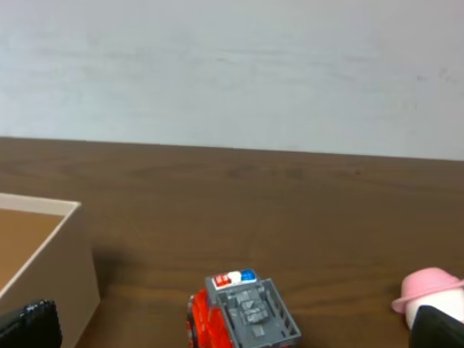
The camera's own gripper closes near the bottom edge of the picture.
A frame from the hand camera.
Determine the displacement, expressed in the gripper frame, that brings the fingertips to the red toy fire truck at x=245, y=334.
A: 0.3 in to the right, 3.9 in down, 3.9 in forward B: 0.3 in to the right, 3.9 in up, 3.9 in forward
A

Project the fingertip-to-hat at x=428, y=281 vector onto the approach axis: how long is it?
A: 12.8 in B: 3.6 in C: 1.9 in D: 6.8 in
D

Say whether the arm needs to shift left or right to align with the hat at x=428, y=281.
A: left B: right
B

